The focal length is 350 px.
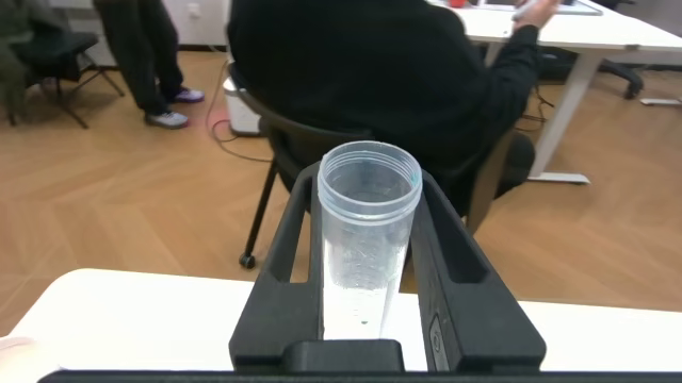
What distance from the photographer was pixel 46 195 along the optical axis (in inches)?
61.23

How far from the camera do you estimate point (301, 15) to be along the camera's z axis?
1.720ft

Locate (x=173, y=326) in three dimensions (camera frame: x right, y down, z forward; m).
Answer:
(-0.178, 0.150, 0.377)

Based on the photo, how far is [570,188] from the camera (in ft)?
5.522

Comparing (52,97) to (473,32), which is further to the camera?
(52,97)

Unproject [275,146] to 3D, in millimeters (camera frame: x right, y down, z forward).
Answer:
(-167, -124, 969)

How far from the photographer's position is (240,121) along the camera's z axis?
1922mm

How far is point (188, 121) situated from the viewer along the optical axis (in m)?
2.071

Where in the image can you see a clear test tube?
(367, 245)

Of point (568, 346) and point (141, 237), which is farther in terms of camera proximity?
point (141, 237)

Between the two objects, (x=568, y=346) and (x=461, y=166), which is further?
(x=461, y=166)

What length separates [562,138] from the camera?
202.1 cm

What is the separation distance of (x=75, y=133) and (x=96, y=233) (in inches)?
34.86

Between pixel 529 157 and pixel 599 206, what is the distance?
87.4 cm

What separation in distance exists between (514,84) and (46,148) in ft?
7.286

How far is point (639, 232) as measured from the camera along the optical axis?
1467 millimetres

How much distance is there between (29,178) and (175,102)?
2.940 feet

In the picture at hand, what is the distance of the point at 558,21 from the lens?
4.522ft
